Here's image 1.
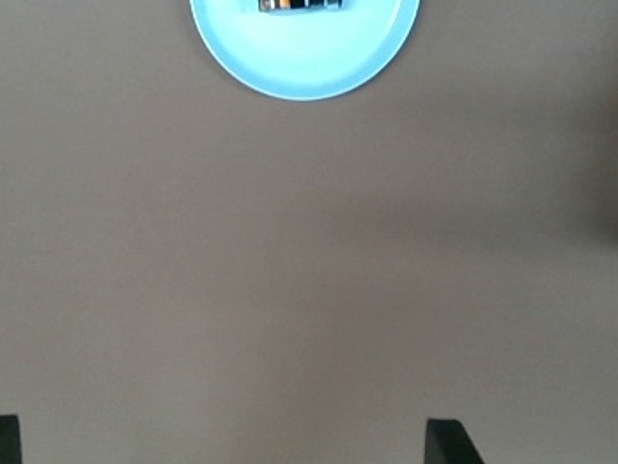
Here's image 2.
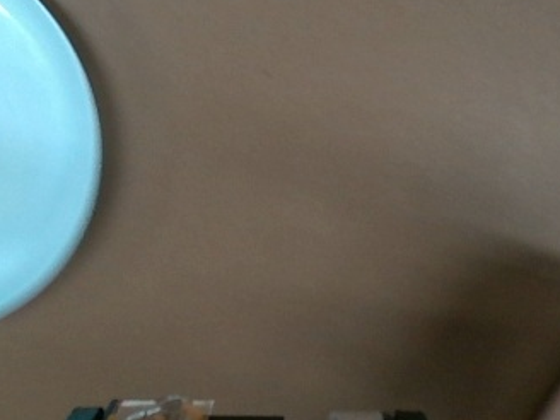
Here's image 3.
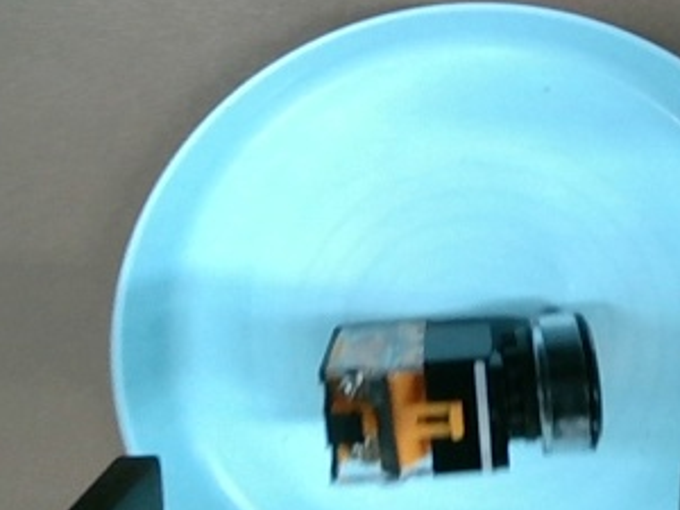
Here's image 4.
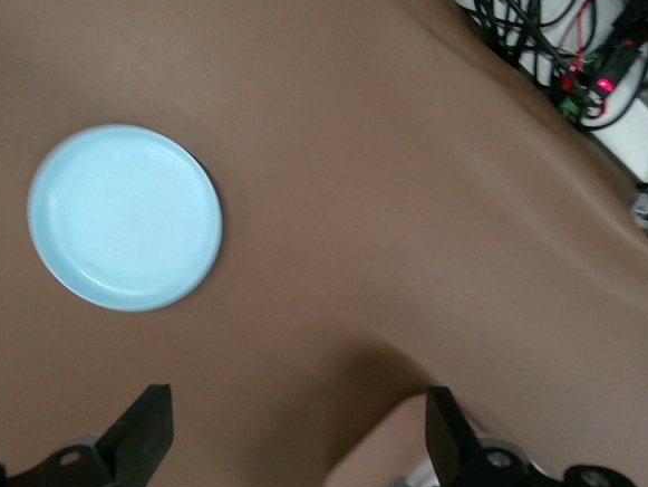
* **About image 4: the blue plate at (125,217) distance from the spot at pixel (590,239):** 529 millimeters.
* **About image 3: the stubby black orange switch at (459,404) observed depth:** 210 millimeters.
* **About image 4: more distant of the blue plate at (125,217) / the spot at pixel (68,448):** The blue plate at (125,217).
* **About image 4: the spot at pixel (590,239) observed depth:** 513 millimeters.
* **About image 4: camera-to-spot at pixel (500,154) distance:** 486 millimeters.
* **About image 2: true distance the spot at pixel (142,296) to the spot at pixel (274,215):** 79 millimeters.
